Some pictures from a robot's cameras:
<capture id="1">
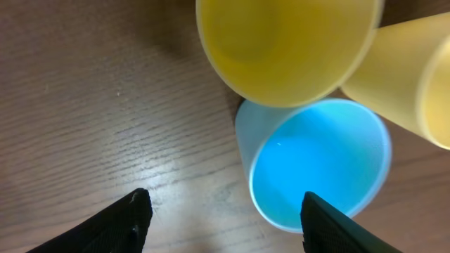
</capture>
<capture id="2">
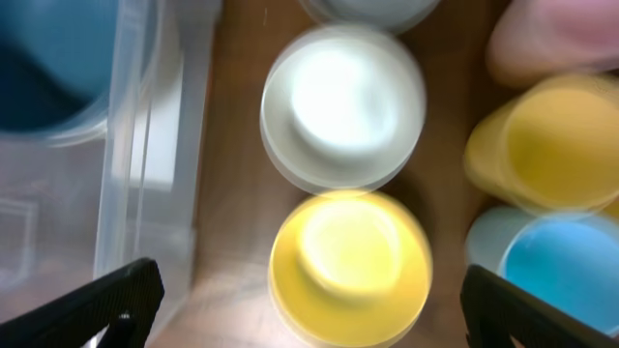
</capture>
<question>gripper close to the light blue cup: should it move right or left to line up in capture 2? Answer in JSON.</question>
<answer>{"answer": "right"}</answer>
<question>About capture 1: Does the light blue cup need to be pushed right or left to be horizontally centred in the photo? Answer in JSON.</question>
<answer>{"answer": "left"}</answer>
